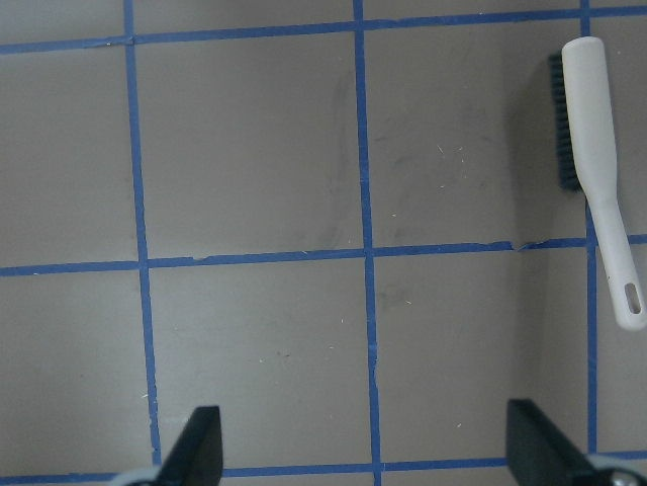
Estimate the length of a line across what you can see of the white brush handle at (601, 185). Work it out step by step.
Real size ≈ 27.2 cm
Endpoints: (578, 38), (625, 328)
Apparent size = sqrt((625 - 578)^2 + (328 - 38)^2) = 294 px
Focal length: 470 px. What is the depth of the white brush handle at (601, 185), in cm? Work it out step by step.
Depth = focal length * real size / apparent size = 470 * 27.2 / 294 = 43.5 cm
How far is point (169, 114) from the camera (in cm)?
49.7
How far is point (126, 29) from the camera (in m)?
0.493
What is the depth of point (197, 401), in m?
0.517
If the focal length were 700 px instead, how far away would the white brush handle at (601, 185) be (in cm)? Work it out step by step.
Depth = focal length * real size / apparent size = 700 * 27.2 / 294 = 64.8 cm
